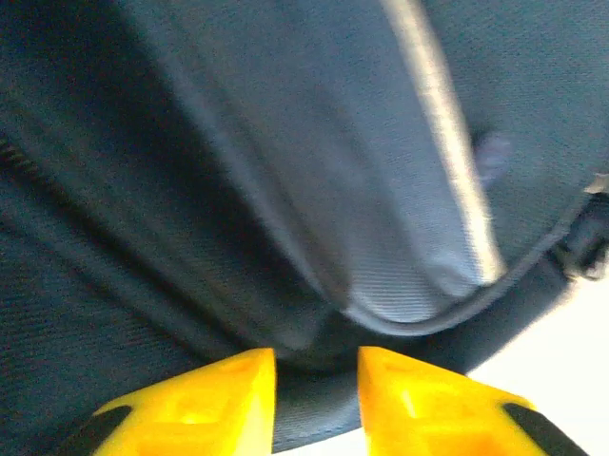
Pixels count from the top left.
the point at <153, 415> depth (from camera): 2.4 inches.
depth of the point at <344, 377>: 4.4 inches.
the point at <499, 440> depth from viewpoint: 2.1 inches.
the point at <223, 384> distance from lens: 2.8 inches.
